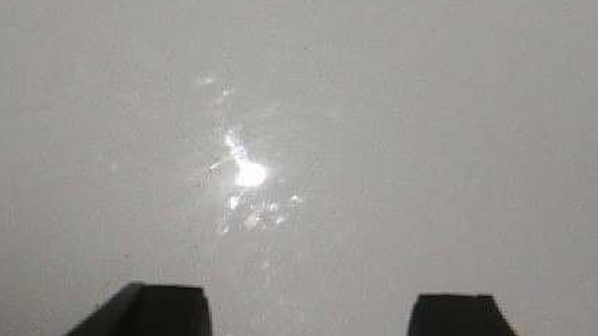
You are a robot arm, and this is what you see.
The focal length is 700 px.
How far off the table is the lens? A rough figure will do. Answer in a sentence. The camera is at 13 in.
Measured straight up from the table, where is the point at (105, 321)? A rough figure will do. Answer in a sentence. Its height is 9 in.
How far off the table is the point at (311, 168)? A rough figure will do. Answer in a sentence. It's 0 in up.
